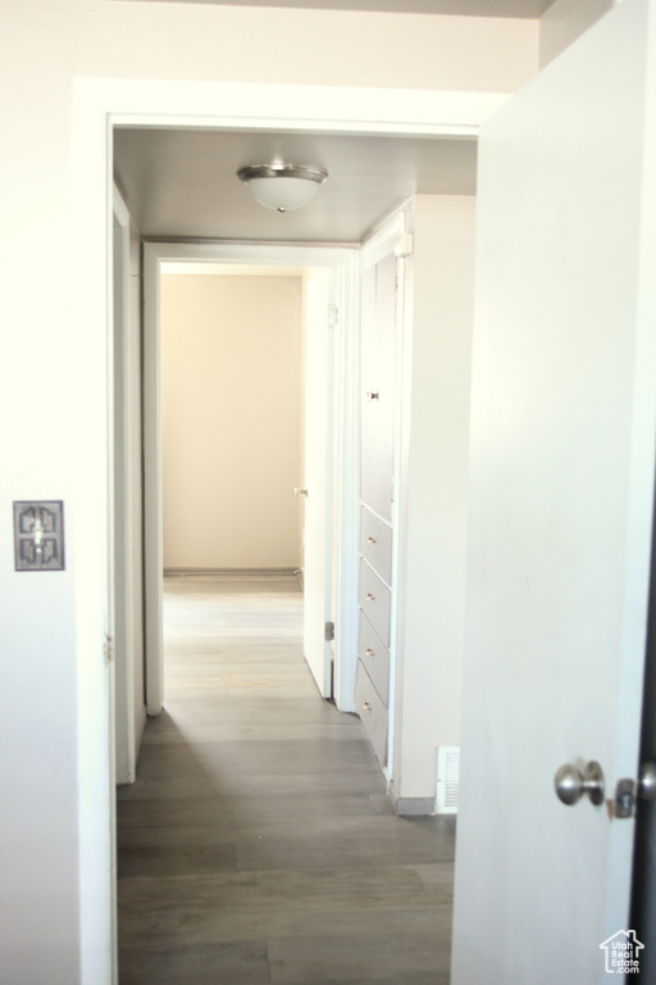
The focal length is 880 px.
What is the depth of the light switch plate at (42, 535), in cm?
179.6
